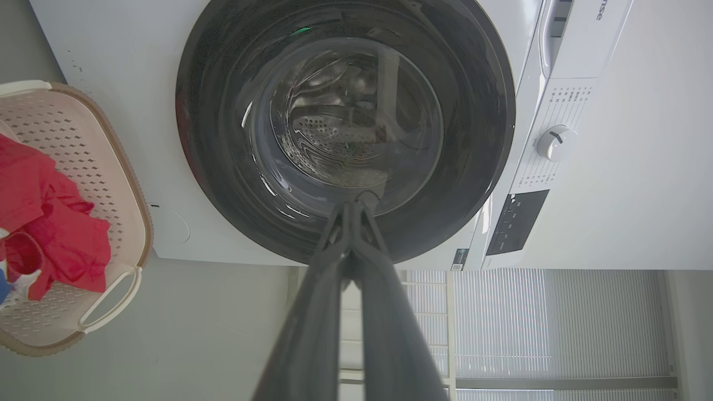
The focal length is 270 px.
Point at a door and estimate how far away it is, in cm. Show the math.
Location: (223, 167)
Edge pixels: (179, 131), (513, 131)
Span in pixels = 513 - 179 = 334 px
True span ≈ 49.6 cm
Depth = focal length · true span / span in pixels = 270 · 49.6 / 334 = 40.1 cm
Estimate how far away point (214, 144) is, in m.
0.42
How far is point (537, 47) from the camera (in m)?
0.36
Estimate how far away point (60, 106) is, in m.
0.34
